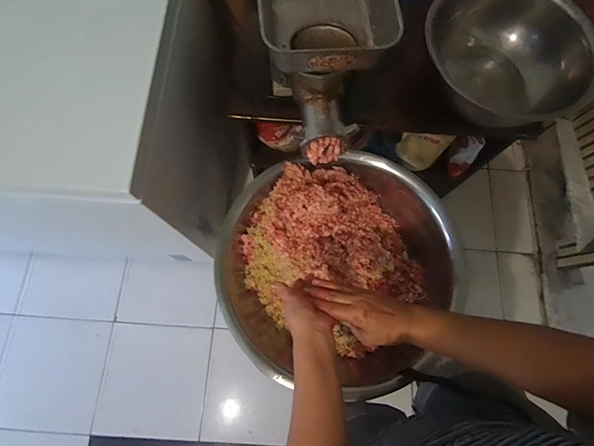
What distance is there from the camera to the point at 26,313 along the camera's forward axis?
1295 mm

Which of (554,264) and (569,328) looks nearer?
(569,328)

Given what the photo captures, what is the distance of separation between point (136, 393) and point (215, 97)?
1.154 m

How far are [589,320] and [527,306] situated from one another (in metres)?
0.261

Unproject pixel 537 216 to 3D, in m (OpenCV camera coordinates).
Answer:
(1.065, -0.029, 1.425)

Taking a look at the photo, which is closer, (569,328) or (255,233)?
(255,233)

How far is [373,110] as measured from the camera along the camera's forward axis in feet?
2.745

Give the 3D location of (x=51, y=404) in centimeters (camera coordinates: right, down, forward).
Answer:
(-98.0, 72.3, 128.3)

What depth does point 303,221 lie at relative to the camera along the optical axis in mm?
805

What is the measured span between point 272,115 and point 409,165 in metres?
0.484

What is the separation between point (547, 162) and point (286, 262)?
1.266 meters

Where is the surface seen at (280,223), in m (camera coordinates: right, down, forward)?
(-0.042, 0.002, 0.808)

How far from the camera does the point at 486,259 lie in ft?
4.706

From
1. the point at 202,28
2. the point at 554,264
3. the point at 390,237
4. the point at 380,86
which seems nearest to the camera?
the point at 380,86

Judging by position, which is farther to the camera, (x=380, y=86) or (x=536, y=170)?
(x=536, y=170)

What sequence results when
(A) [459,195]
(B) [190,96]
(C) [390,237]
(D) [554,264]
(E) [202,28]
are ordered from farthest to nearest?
(A) [459,195] > (D) [554,264] > (B) [190,96] > (E) [202,28] > (C) [390,237]

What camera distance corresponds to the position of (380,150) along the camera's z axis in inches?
37.76

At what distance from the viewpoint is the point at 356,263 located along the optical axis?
80.4 cm

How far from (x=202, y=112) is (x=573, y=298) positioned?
1546mm

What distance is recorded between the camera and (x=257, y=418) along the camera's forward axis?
1.205 m

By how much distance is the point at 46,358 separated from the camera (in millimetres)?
1346

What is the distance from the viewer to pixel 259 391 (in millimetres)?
1232

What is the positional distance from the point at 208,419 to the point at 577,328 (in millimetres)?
1380
